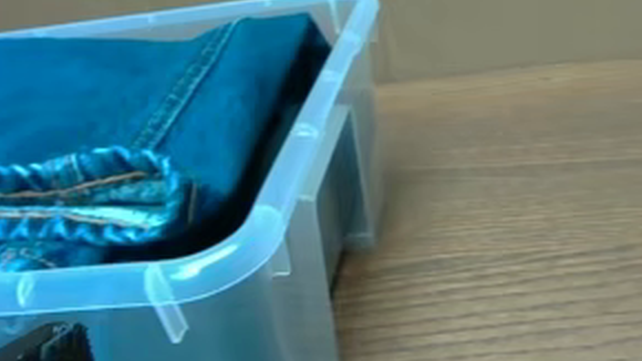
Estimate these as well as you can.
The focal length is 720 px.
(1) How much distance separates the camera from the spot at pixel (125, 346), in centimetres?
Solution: 24.5 centimetres
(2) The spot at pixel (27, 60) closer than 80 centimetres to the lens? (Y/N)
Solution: Y
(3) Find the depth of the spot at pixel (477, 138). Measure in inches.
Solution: 20.8 inches
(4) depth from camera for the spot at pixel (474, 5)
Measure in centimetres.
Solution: 59.9 centimetres
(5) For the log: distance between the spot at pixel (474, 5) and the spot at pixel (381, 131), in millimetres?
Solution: 141 millimetres
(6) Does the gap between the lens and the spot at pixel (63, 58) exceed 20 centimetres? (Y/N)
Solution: Y
